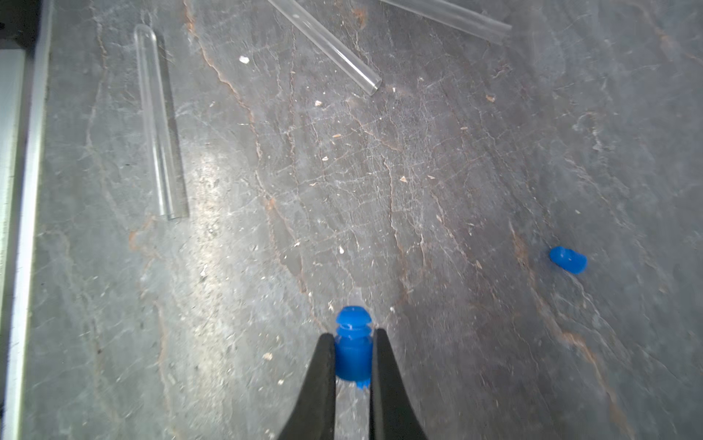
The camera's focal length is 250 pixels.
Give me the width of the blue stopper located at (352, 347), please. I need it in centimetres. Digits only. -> 1.4
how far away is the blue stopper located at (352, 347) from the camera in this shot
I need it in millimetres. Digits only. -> 88
